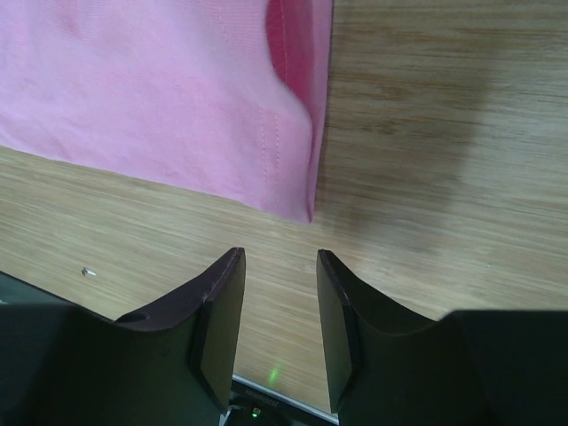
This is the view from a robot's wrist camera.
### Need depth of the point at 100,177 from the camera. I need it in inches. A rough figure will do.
8 in.

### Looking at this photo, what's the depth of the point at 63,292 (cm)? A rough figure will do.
41 cm.

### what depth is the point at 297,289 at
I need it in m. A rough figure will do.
0.20 m.

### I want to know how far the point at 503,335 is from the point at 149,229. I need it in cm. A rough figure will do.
22 cm.

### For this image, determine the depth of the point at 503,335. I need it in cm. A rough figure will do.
3 cm.

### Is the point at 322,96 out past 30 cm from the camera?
No.

